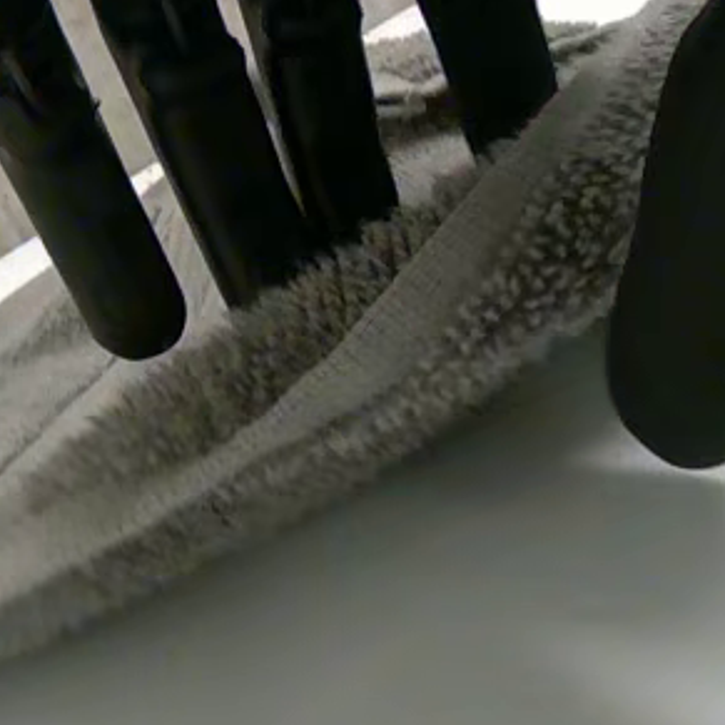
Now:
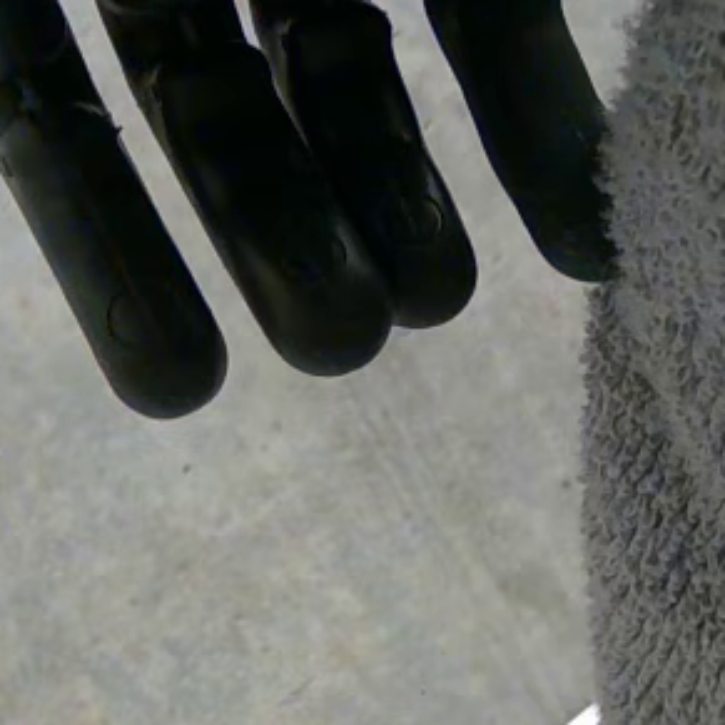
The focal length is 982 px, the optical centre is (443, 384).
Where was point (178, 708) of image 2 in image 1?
out of view
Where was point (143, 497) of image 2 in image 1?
out of view
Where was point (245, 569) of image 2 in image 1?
out of view
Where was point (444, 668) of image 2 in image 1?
out of view
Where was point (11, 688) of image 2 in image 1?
out of view
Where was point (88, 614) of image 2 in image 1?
out of view
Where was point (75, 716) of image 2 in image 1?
out of view
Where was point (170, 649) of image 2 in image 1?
out of view
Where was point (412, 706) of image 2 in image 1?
out of view
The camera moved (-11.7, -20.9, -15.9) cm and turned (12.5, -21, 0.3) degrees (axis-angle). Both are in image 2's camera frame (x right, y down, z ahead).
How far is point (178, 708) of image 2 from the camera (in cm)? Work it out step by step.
In image 1: out of view, so can't triangulate
Depth ~ 65.9 cm
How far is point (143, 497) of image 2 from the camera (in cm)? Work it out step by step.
In image 1: out of view, so can't triangulate
Depth ~ 66.1 cm
